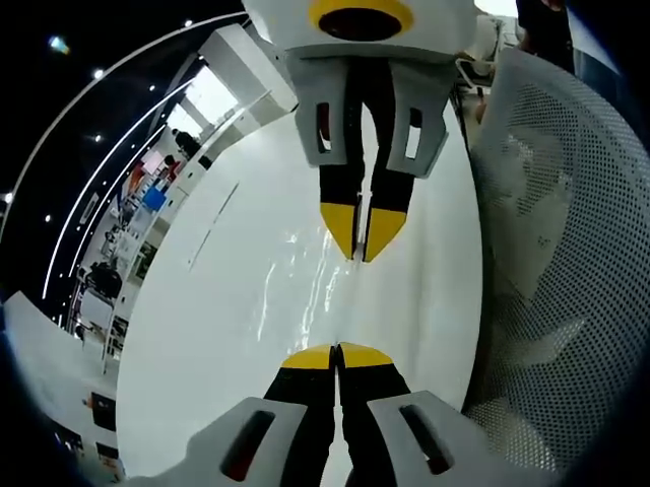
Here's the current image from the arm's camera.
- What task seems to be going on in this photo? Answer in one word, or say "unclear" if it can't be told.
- Unclear
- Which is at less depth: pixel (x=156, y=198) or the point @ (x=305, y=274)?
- the point @ (x=305, y=274)
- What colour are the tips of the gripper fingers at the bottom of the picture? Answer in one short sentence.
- The tips of the fingers are yellow.
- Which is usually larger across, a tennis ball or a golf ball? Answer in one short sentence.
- A tennis ball is larger across than a golf ball.
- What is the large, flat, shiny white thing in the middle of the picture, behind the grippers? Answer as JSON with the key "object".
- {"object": "table"}
